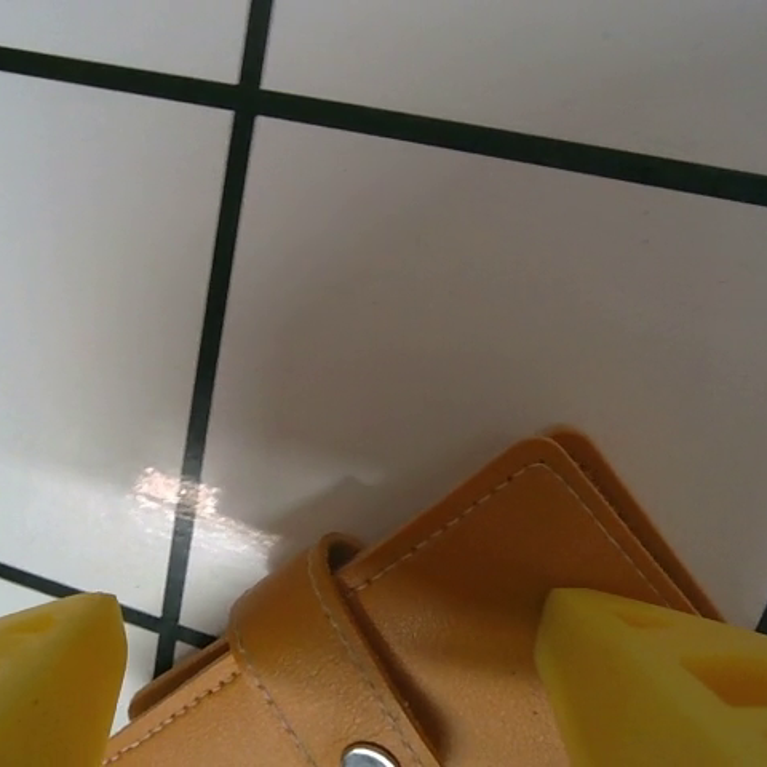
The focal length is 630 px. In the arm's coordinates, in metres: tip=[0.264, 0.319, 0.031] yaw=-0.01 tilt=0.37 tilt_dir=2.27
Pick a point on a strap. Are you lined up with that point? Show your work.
Strap: pixel (301, 651)
Where the gripper would land: (334, 623)
Error right in the picture ≈ -0.005 m
Error up in the picture ≈ -0.003 m
Picture right, in the arm's axes = (cos(yaw), sin(yaw)) = (cos(-0.01), sin(-0.01)) = (1.000, -0.010)
Picture up, in the arm's axes = (-sin(yaw), cos(yaw)) = (0.010, 1.000)
Move = error right · picture right + error up · picture up = -0.005 · (1.000, -0.010) + (-0.003) · (0.010, 1.000) = (-0.005, -0.003) m
New position = tip + move = (0.264, 0.319) + (-0.005, -0.003) = (0.259, 0.316) m
Length of the move = √((-0.005)² + (-0.003)²) = 0.006 m
Lined up (within 0.02 m)? 0.006 < 0.02, so yes
